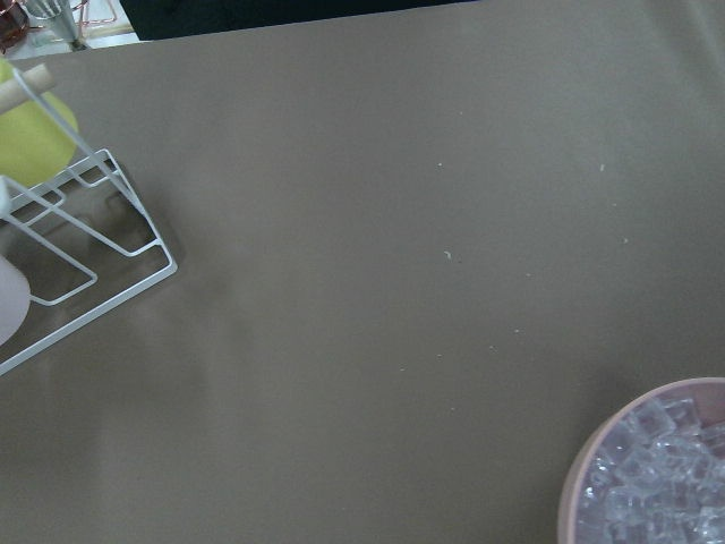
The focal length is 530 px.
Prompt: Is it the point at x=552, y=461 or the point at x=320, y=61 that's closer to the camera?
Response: It's the point at x=552, y=461.

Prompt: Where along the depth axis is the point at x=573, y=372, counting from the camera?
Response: Looks like 0.421 meters.

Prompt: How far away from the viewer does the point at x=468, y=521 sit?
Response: That's 0.386 meters.

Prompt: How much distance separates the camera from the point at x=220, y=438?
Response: Its depth is about 0.402 meters.

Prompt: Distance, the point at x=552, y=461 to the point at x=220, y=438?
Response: ~0.253 meters

